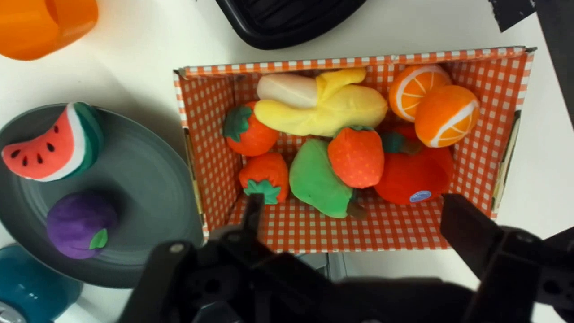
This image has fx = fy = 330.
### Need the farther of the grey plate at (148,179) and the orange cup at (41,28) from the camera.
For the grey plate at (148,179) versus the orange cup at (41,28), the deeper object is the grey plate.

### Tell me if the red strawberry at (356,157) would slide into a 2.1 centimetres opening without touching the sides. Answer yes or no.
no

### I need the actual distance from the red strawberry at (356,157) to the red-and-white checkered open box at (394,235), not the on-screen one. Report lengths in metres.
The distance separating the red strawberry at (356,157) and the red-and-white checkered open box at (394,235) is roughly 0.093 metres.

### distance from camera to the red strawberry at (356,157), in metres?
From the viewpoint of this photo, the red strawberry at (356,157) is 0.284 metres away.

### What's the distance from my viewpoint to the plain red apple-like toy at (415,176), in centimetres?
The estimated depth of the plain red apple-like toy at (415,176) from the camera is 29.6 centimetres.

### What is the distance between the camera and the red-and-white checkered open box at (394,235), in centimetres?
Measured from the camera, the red-and-white checkered open box at (394,235) is 31.8 centimetres away.

